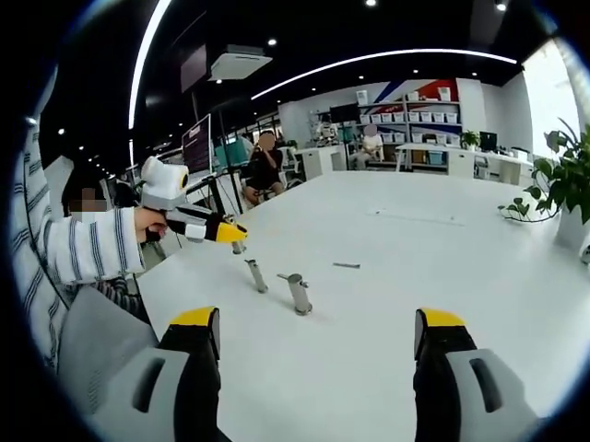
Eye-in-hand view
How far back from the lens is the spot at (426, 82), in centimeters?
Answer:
339.2 cm.
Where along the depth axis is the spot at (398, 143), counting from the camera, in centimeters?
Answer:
It's about 453.1 cm away.
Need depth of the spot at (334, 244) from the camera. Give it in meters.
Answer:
It's roughly 0.428 m from the lens.
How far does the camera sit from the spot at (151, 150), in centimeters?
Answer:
That's 389.2 cm.
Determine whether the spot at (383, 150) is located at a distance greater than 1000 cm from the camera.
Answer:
No
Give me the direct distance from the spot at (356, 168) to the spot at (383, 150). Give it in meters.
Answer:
I'd say 1.249 m.
